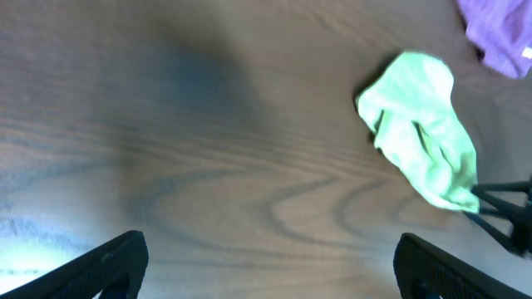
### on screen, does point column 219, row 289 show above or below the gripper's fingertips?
below

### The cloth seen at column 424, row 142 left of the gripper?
no

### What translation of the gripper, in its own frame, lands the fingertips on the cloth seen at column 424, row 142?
right by 22.4 cm, down by 8.8 cm and forward by 28.0 cm

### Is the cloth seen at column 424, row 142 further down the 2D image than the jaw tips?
no

